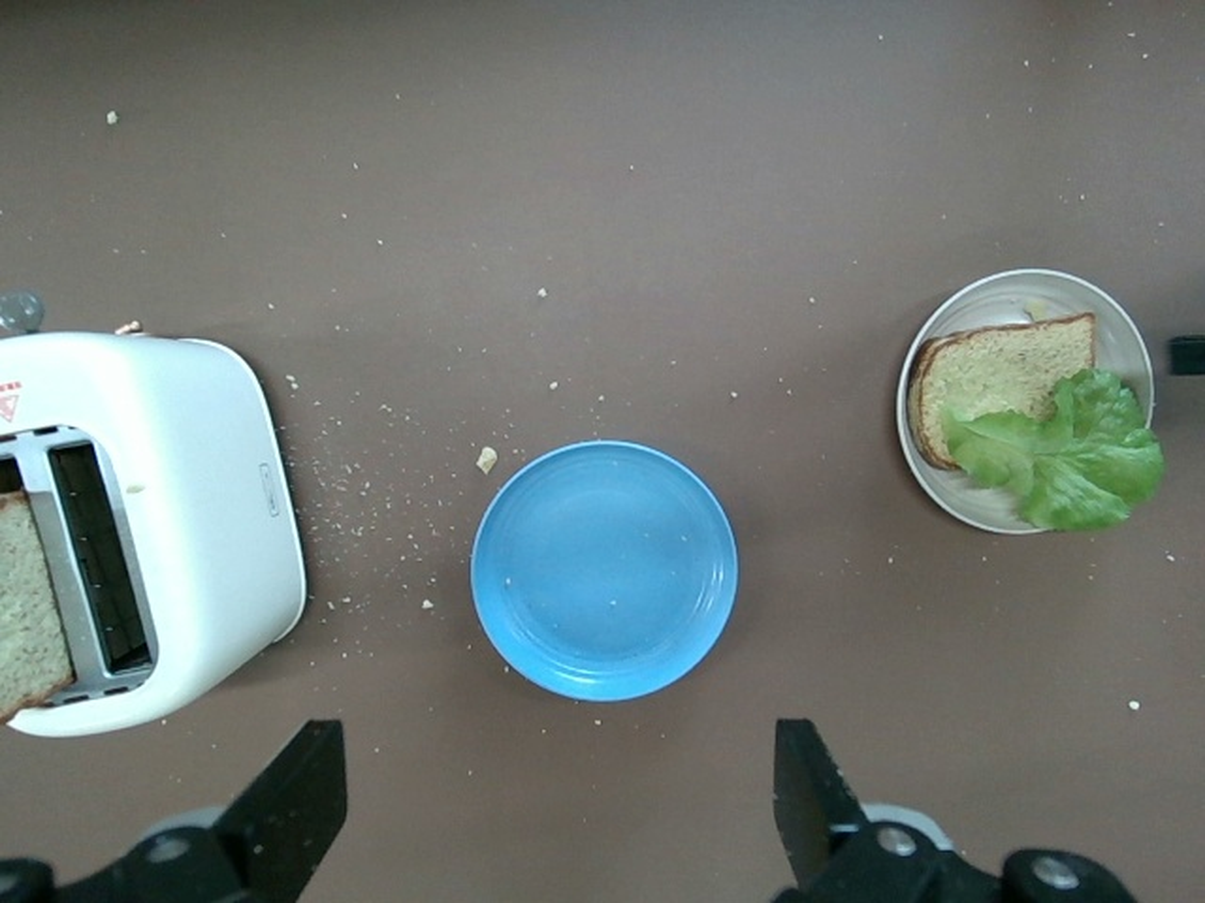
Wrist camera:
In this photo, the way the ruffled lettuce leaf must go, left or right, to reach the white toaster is left.
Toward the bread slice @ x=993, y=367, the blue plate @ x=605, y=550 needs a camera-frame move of 28.8 centimeters right, 13.8 centimeters up and 1.9 centimeters back.
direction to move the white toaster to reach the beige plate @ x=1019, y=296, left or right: right
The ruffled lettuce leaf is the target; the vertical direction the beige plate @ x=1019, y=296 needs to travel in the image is down.
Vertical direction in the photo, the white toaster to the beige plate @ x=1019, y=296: up.
